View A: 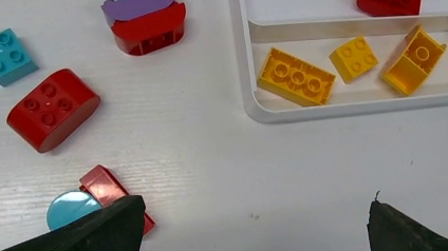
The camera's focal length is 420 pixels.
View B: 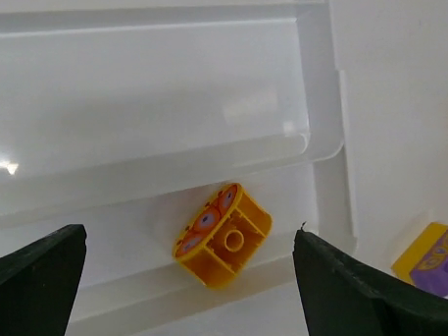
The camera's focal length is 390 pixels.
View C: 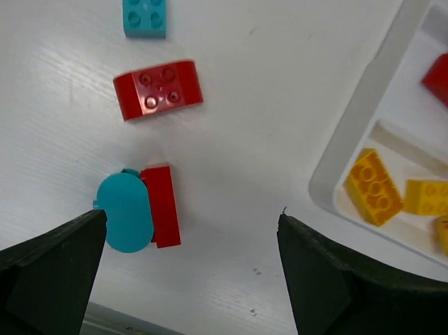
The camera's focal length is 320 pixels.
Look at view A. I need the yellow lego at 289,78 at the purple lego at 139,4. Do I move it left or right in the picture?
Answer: left
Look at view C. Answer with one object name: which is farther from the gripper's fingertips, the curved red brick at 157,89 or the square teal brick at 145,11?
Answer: square teal brick
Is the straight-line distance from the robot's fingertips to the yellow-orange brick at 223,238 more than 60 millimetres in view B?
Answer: yep
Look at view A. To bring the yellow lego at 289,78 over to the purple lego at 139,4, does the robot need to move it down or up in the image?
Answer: up
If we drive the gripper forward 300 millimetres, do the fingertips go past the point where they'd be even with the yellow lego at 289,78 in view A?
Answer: yep
